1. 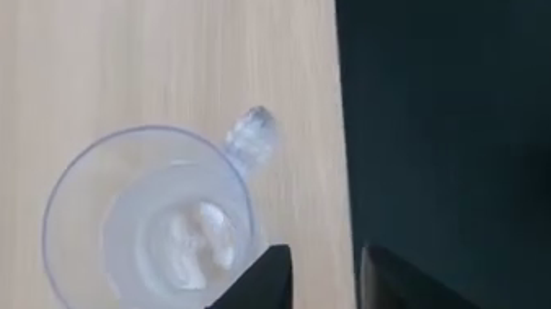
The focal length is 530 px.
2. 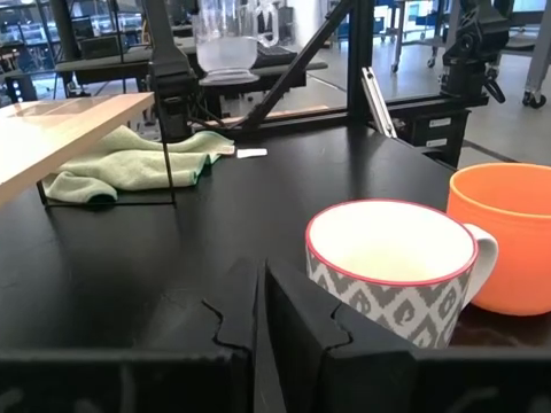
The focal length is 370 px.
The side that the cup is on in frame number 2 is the right.
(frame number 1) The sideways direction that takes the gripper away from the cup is right.
